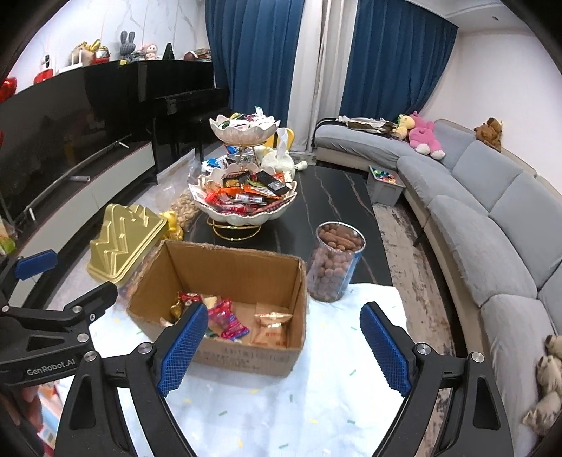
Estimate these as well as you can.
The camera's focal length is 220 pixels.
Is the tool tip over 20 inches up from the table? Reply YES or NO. NO
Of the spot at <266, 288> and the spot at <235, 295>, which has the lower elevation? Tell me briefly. The spot at <235, 295> is lower.
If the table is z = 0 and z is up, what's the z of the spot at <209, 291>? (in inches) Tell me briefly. Its height is 1.3 inches.
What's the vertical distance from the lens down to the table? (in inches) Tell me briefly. It's 15.0 inches up.
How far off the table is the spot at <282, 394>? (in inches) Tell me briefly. It's 0.0 inches up.
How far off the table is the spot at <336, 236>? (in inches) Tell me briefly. It's 4.4 inches up.
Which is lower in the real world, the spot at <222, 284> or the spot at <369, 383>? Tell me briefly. It's the spot at <369, 383>.
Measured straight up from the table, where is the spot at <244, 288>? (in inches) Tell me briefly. It's 2.3 inches up.
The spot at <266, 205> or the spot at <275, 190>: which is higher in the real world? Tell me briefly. The spot at <275, 190> is higher.
